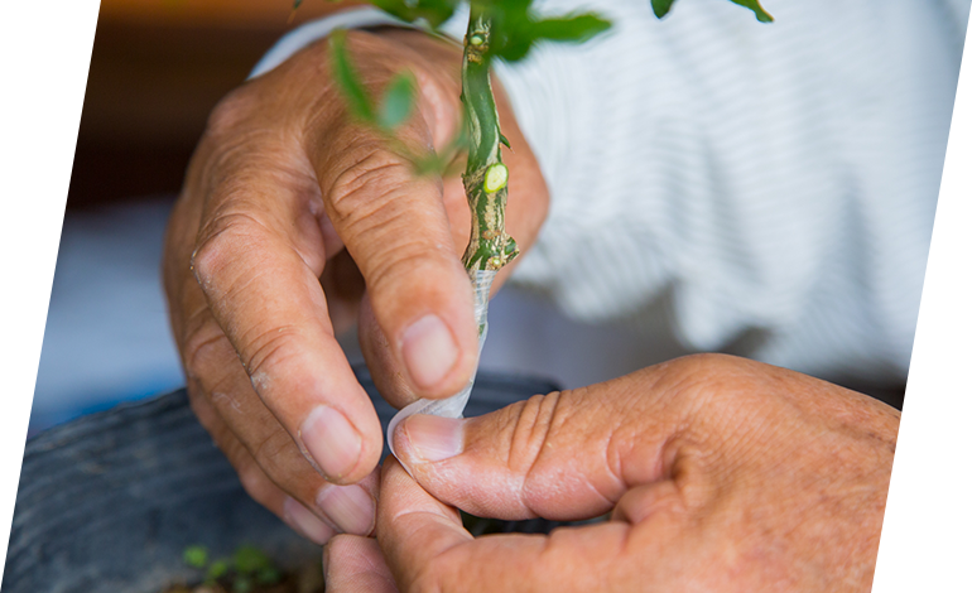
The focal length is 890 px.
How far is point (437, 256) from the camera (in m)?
0.173
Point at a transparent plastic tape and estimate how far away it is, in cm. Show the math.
Pixel: (463, 395)
Edge pixels: (397, 456), (495, 273)
Size in the image = sqrt((495 - 397)^2 + (456 - 273)^2) = 208 px
Actual size ≈ 4.8 cm
Depth = focal length * actual size / size in the image = 890 * 4.8 / 208 = 20.5 cm
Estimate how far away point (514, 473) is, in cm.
19.3
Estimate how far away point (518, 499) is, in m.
0.196
